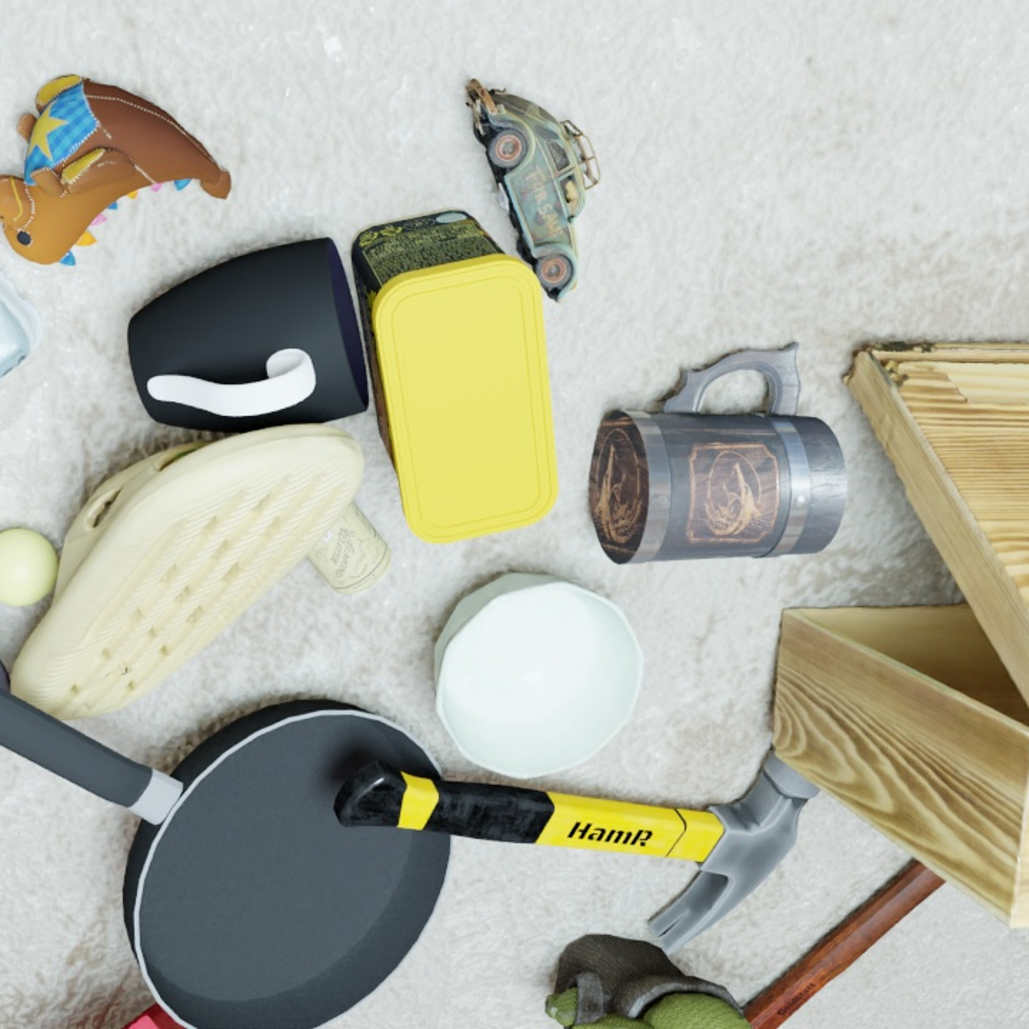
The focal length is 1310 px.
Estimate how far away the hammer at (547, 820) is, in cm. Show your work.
Edges: (335, 801), (816, 792)
Real size across the line of sight ~ 29.0 cm
Apparent size = sqrt((816 - 335)**2 + (801 - 792)**2) = 481 px
Distance from the camera = focal length * real size / apparent size = 1310 * 29.0 / 481 = 79.0 cm
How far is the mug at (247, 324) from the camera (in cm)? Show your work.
Edges: (130, 367), (359, 321)
Real size across the line of sight ~ 10.7 cm
Apparent size = sqrt((359 - 130)**2 + (367 - 321)**2) = 234 px
Distance from the camera = focal length * real size / apparent size = 1310 * 10.7 / 234 = 59.9 cm
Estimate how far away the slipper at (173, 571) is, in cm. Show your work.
Edges: (16, 655), (360, 487)
Real size across the line of sight ~ 19.0 cm
Apparent size = sqrt((360 - 16)**2 + (655 - 487)**2) = 383 px
Distance from the camera = focal length * real size / apparent size = 1310 * 19.0 / 383 = 65.0 cm
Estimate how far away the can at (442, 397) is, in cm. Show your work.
Edges: (436, 212), (490, 534)
Real size across the line of sight ~ 15.5 cm
Apparent size = sqrt((490 - 436)**2 + (534 - 212)**2) = 326 px
Distance from the camera = focal length * real size / apparent size = 1310 * 15.5 / 326 = 62.3 cm
